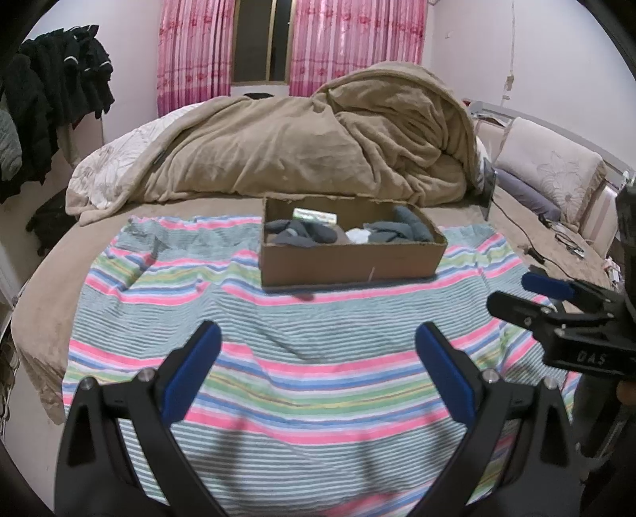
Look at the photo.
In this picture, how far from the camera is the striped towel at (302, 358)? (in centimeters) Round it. 24 cm
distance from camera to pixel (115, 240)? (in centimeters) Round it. 31 cm
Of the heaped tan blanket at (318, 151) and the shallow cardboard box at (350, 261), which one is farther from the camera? The heaped tan blanket
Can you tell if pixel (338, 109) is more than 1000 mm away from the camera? Nope
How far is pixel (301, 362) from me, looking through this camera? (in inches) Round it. 10 in
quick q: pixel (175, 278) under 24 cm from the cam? Nope
